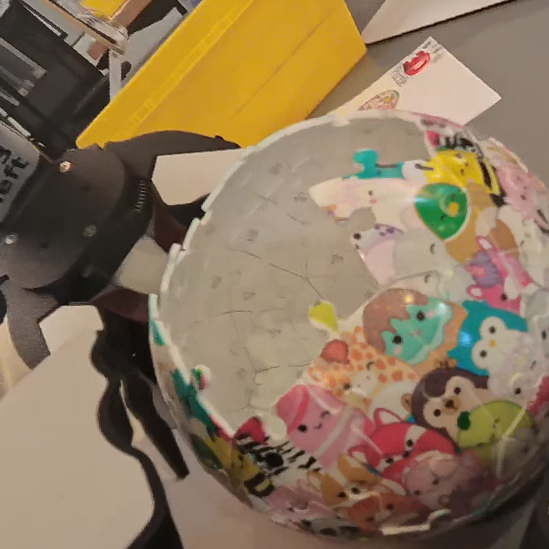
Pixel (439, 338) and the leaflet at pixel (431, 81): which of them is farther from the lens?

leaflet at pixel (431, 81)

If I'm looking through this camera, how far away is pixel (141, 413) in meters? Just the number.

0.184

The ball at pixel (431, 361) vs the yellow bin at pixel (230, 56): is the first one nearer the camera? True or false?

True.

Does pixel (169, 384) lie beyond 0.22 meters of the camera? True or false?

False.

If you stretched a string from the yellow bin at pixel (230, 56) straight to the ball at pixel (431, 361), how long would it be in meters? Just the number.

0.403

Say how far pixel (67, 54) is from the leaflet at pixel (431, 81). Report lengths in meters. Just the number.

2.769

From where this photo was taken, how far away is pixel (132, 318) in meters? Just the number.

0.251

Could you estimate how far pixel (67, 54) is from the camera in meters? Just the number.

2.752

